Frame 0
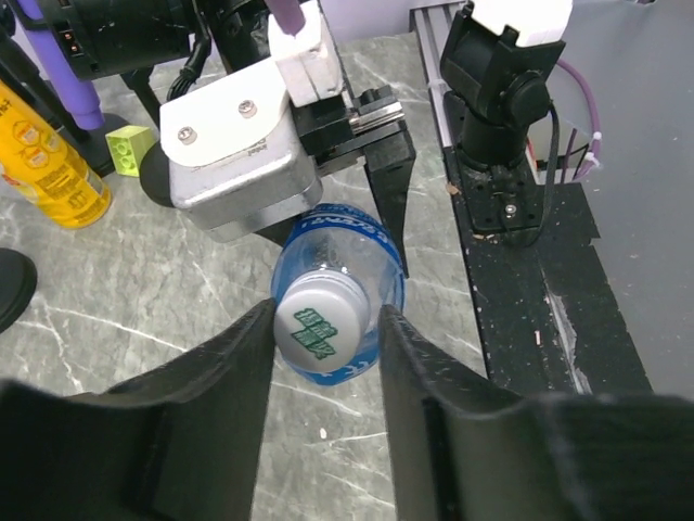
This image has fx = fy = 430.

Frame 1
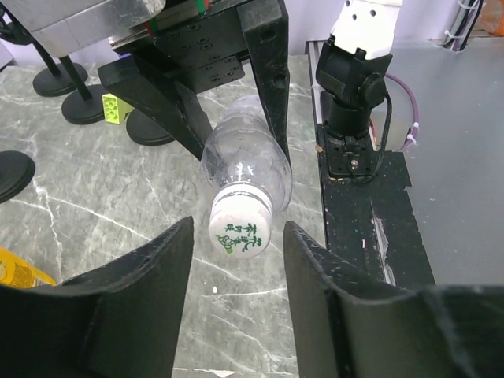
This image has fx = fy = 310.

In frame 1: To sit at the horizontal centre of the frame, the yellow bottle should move right.
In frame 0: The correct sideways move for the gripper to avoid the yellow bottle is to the right.
